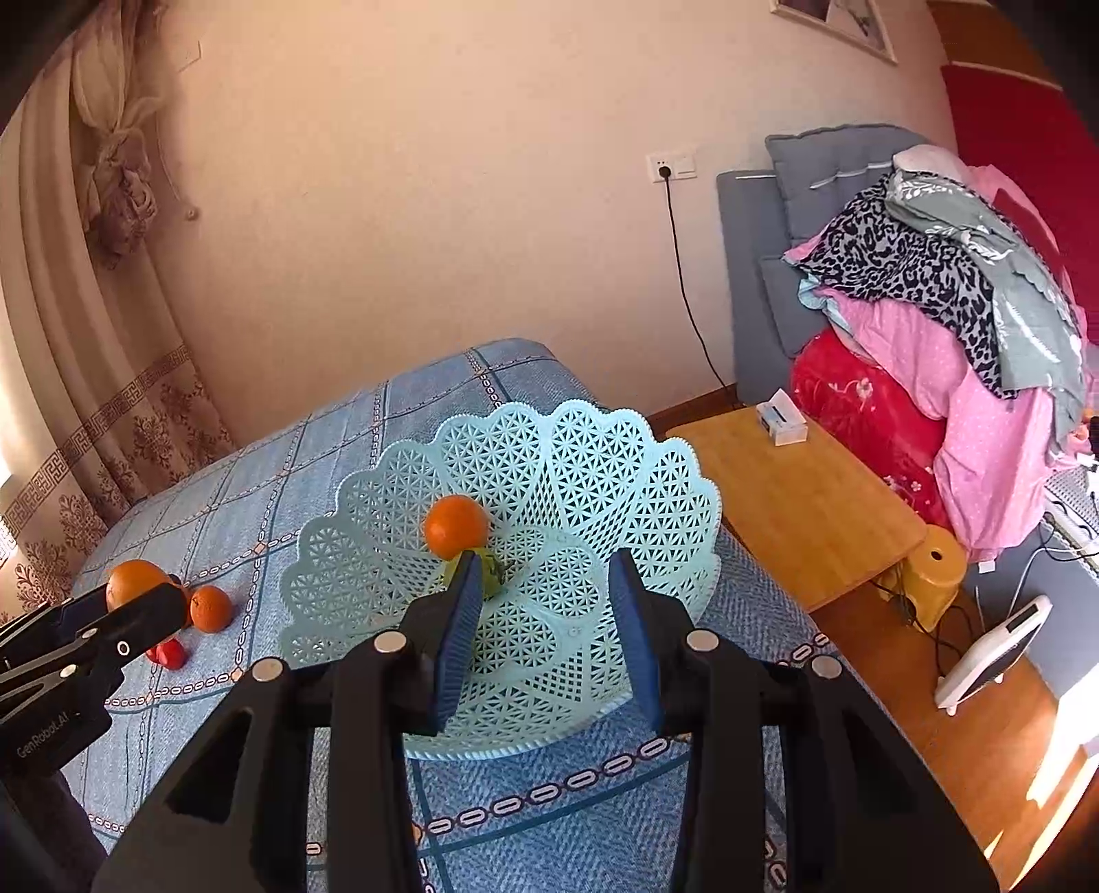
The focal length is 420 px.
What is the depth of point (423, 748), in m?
0.104
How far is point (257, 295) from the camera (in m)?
0.912
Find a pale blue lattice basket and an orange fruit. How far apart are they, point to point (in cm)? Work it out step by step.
Pale blue lattice basket: pixel (574, 485), depth ≈ 25.9 cm
Orange fruit: pixel (455, 525), depth ≈ 23.0 cm
Offset in the image plane ≈ 7.1 cm
Depth offset = 25.9 − 23.0 = 2.9 cm
Straight-line distance = √(offset in the image plane² + depth offset²) = √(7.1² + 2.9²) = 7.7 cm
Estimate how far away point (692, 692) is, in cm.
6.7
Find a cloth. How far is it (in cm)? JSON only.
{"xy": [246, 532], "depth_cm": 33.0}
